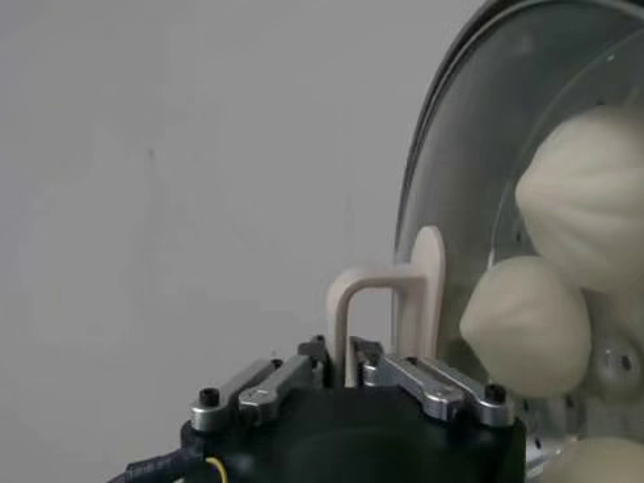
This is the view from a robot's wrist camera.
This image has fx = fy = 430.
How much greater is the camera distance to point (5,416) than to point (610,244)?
About 33.7 cm.

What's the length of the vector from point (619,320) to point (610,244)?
About 5.9 cm.

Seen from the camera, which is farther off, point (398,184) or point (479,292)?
Point (398,184).

